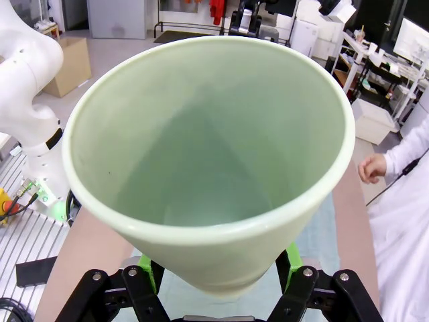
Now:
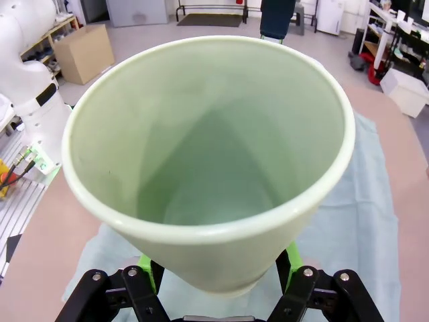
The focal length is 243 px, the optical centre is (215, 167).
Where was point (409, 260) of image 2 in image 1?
hidden
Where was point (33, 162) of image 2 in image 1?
[36, 194]
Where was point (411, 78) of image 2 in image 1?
[376, 108]
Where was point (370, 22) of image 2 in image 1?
[342, 51]
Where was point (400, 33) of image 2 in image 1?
[370, 65]
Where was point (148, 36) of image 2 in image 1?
[126, 51]
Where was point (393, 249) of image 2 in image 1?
hidden
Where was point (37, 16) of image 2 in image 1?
[48, 66]
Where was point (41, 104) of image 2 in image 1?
[50, 148]
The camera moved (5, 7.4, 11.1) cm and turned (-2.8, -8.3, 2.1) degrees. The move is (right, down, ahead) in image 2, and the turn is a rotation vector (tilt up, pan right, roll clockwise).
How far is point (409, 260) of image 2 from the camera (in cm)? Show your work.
In image 1: hidden, so can't triangulate
Estimated depth ≈ 21.6 cm
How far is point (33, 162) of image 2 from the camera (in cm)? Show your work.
In image 1: (36, 194)
Lens distortion: too large to triangulate
Estimated depth ≈ 47.0 cm
